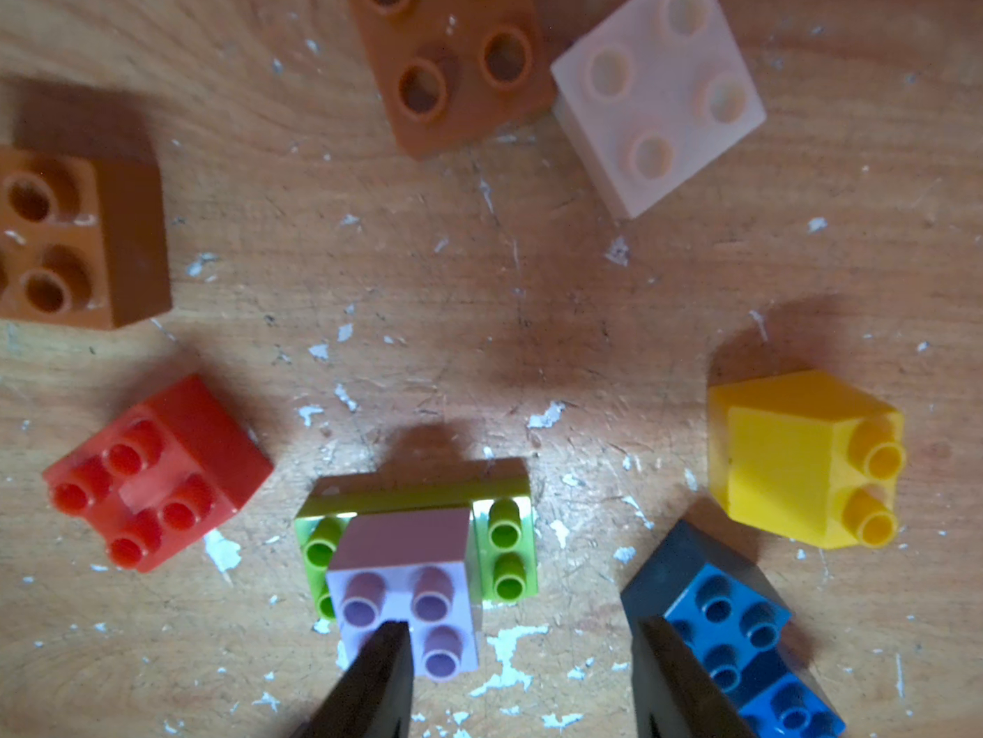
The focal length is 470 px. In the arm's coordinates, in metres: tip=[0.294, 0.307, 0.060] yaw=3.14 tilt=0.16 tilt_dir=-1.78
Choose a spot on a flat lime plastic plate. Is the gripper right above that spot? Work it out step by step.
Flat lime plastic plate: pixel (505, 547)
Going straight down, the gripper lands at: (521, 538)
Gap right in the picture: about -0.004 m
Gap up in the picture: about -0.001 m
Picture right, in the arm's axes = (cos(yaw), sin(yaw)) = (cos(3.14), sin(3.14)) = (-1.000, 0.002)
Picture up, in the arm's axes = (-sin(yaw), cos(yaw)) = (-0.002, -1.000)
Move = gap right * picture right + gap up * picture up = -0.004 * (-1.000, 0.002) + (-0.001) * (-0.002, -1.000) = (0.004, 0.001) m
Target = tip + move = (0.294, 0.307) + (0.004, 0.001) = (0.298, 0.308) m
Length of the move = sqrt(0.004^2 + 0.001^2) = 0.004 m
Lined up (within 0.02 m)? 0.004 < 0.02, so yes
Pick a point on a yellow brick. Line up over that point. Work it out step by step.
Yellow brick: pixel (794, 462)
Going straight down, the gripper lands at: (521, 538)
Gap right in the picture: about 0.065 m
Gap up in the picture: about 0.025 m
Picture right, in the arm's axes = (cos(yaw), sin(yaw)) = (cos(3.14), sin(3.14)) = (-1.000, 0.002)
Picture up, in the arm's axes = (-sin(yaw), cos(yaw)) = (-0.002, -1.000)
Move = gap right * picture right + gap up * picture up = 0.065 * (-1.000, 0.002) + 0.025 * (-0.002, -1.000) = (-0.065, -0.025) m
Target = tip + move = (0.294, 0.307) + (-0.065, -0.025) = (0.229, 0.282) m
Length of the move = sqrt((-0.065)^2 + (-0.025)^2) = 0.070 m
Lined up before the move (within 0.02 m)? 0.070 >= 0.02, so no
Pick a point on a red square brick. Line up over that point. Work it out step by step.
Red square brick: pixel (158, 473)
Going straight down, the gripper lands at: (521, 538)
Gap right in the picture: about -0.084 m
Gap up in the picture: about 0.024 m
Picture right, in the arm's axes = (cos(yaw), sin(yaw)) = (cos(3.14), sin(3.14)) = (-1.000, 0.002)
Picture up, in the arm's axes = (-sin(yaw), cos(yaw)) = (-0.002, -1.000)
Move = gap right * picture right + gap up * picture up = -0.084 * (-1.000, 0.002) + 0.024 * (-0.002, -1.000) = (0.084, -0.024) m
Target = tip + move = (0.294, 0.307) + (0.084, -0.024) = (0.378, 0.283) m
Length of the move = sqrt(0.084^2 + (-0.024)^2) = 0.087 m
Lined up before the move (within 0.02 m)? 0.087 >= 0.02, so no
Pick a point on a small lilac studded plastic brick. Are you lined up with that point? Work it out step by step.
Small lilac studded plastic brick: pixel (402, 600)
Going straight down, the gripper lands at: (521, 538)
Gap right in the picture: about -0.028 m
Gap up in the picture: about -0.001 m
Picture right, in the arm's axes = (cos(yaw), sin(yaw)) = (cos(3.14), sin(3.14)) = (-1.000, 0.002)
Picture up, in the arm's axes = (-sin(yaw), cos(yaw)) = (-0.002, -1.000)
Move = gap right * picture right + gap up * picture up = -0.028 * (-1.000, 0.002) + (-0.001) * (-0.002, -1.000) = (0.028, 0.001) m
Target = tip + move = (0.294, 0.307) + (0.028, 0.001) = (0.322, 0.308) m
Length of the move = sqrt(0.028^2 + 0.001^2) = 0.028 m
Lined up (within 0.02 m)? 0.028 >= 0.02, so no
